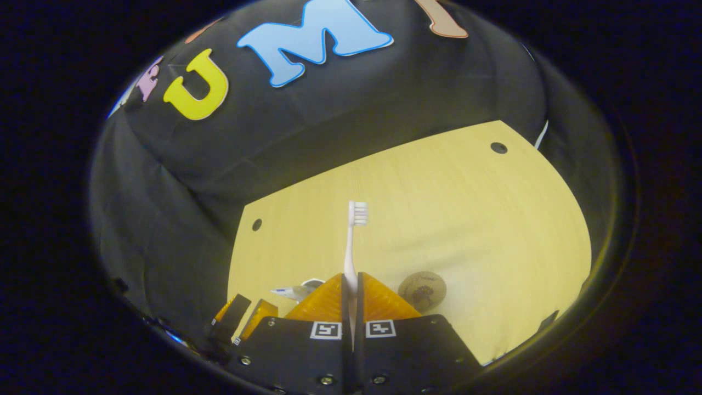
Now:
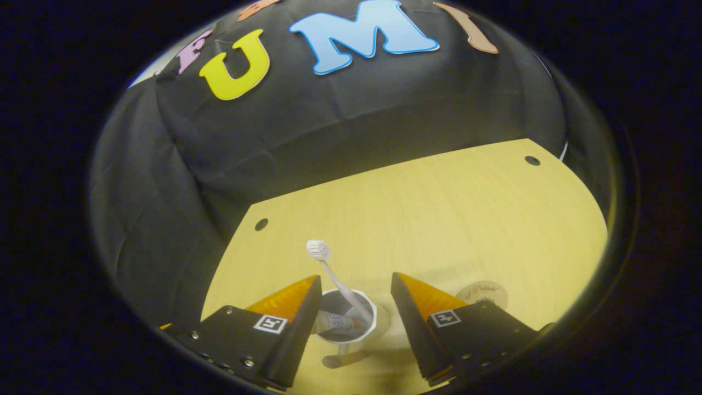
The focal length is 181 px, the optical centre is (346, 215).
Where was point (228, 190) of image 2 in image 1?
[221, 194]
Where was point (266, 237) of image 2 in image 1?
[263, 236]
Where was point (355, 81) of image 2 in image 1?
[312, 89]
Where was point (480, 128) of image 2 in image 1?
[445, 116]
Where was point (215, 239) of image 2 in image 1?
[221, 240]
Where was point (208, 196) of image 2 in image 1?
[204, 204]
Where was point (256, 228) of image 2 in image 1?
[253, 228]
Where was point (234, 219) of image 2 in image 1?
[233, 219]
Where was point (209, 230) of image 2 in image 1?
[213, 232]
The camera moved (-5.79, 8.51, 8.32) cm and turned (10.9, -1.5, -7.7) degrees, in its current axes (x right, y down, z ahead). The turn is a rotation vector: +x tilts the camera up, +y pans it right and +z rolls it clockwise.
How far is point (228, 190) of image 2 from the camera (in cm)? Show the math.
Match in image 1: (221, 194)
Lens distortion: too large to triangulate
Depth ~ 75.2 cm
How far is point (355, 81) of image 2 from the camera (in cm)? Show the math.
Match in image 1: (312, 89)
Lens distortion: too large to triangulate
Depth ~ 35.8 cm
